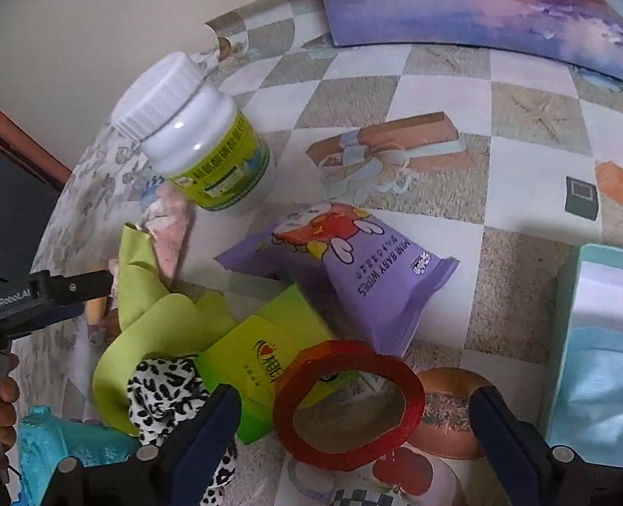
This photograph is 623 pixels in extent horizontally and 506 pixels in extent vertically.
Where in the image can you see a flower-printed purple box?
(527, 3)

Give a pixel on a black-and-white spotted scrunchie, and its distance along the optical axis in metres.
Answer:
(166,389), 0.125 metres

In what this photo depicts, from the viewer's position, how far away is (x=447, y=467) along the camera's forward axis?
0.100 m

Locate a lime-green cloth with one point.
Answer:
(151, 307)

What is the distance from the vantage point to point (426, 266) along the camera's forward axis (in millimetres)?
126

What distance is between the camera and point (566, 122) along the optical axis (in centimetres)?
14.0

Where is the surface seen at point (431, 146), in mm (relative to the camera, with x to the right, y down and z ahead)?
(67, -63, 167)

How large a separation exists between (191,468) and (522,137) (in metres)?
0.217

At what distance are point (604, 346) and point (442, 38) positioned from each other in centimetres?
25.0

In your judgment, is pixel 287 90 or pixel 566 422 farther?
pixel 287 90

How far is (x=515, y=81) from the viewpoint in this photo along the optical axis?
0.167 meters

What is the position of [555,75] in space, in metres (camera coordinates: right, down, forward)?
(0.172, -0.144, 0.157)

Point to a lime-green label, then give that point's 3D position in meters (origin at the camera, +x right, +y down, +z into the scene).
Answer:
(224, 169), at (-0.047, -0.046, 0.164)

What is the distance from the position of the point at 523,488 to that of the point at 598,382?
5.5 centimetres

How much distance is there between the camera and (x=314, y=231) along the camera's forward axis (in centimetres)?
12.4

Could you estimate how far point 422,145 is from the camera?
0.170 metres

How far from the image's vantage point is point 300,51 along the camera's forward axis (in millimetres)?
277

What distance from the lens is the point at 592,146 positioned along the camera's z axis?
0.127 m

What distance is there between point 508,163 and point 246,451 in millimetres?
207

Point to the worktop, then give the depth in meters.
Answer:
[527, 106], 0.154 meters

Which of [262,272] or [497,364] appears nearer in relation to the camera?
[497,364]

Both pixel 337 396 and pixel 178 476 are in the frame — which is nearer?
pixel 178 476
